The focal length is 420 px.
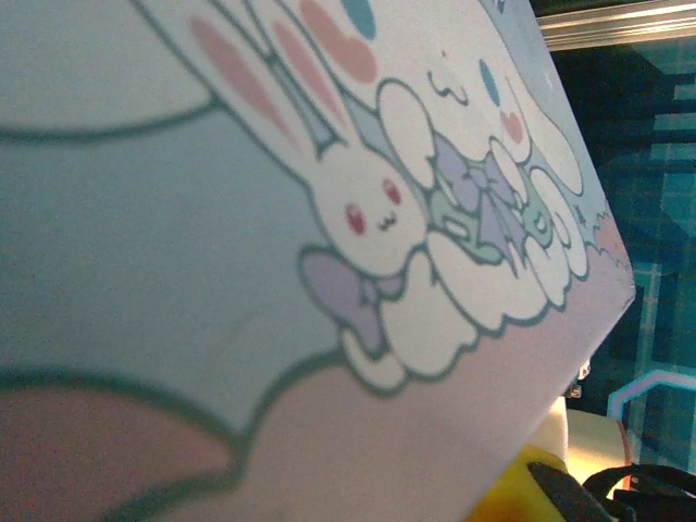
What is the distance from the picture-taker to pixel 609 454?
428mm

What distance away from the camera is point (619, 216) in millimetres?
611

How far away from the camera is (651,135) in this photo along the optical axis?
1.980 feet

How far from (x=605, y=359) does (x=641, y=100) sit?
1.249 ft

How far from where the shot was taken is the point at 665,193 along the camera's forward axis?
0.589m

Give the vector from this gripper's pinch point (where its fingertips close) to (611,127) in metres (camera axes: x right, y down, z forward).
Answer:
(0.394, -0.233, 0.534)

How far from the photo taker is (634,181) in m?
0.608

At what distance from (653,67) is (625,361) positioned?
16.78 inches

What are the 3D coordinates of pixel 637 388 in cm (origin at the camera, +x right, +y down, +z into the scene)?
(40.2, 17.8, 58.0)

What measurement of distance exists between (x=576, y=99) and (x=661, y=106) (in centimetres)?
11.1

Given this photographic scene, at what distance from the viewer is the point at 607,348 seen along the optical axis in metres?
0.601

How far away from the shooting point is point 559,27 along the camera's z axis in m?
0.644

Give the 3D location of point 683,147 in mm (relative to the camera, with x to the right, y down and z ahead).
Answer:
(469, -158, 585)

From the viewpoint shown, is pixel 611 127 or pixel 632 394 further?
pixel 611 127

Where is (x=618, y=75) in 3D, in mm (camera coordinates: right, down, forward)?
(406, -278, 630)

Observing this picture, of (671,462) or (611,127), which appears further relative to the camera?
(611,127)

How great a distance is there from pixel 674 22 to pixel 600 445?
577mm

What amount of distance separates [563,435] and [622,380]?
0.516 m

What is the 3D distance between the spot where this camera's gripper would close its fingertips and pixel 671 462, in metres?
0.673

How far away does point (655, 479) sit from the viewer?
209 mm

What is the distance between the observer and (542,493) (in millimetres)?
56

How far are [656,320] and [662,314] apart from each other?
1.1 cm

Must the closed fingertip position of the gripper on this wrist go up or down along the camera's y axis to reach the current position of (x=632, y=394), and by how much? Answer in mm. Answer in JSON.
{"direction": "down", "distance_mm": 152}
